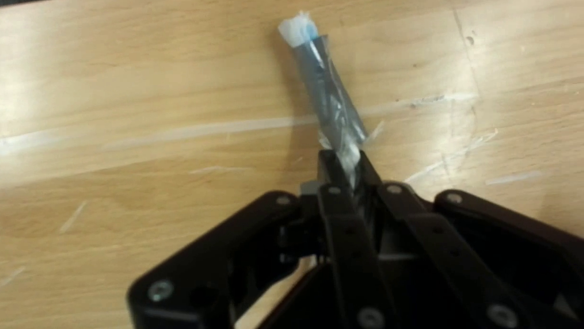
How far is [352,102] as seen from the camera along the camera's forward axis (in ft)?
0.546

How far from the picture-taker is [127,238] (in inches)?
6.44

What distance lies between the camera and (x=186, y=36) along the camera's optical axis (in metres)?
0.155

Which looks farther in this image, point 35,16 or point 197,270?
point 35,16

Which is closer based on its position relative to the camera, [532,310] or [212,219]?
[532,310]

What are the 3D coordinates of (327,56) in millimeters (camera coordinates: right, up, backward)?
(16, 48, -154)

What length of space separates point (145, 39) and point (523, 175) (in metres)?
0.196

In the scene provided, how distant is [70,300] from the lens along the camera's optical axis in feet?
0.538

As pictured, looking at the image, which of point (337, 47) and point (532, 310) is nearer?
point (532, 310)

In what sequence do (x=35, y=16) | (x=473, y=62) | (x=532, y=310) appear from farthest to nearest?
(x=473, y=62) > (x=35, y=16) > (x=532, y=310)

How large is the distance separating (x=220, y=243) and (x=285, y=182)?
2.91 inches

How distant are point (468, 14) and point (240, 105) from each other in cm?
11.6

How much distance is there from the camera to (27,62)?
0.149 meters

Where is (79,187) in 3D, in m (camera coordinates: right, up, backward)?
(-0.097, -0.011, -0.158)

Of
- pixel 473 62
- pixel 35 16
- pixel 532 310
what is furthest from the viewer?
pixel 473 62

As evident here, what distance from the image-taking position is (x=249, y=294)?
0.104 meters

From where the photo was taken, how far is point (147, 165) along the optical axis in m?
0.160

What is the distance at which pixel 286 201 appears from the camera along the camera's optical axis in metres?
0.119

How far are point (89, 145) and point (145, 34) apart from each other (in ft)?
0.182

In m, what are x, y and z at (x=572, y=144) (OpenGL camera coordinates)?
(0.145, 0.011, -0.183)

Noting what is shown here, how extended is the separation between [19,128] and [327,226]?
0.144 metres

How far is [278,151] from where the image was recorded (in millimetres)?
166

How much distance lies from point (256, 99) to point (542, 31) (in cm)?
14.3
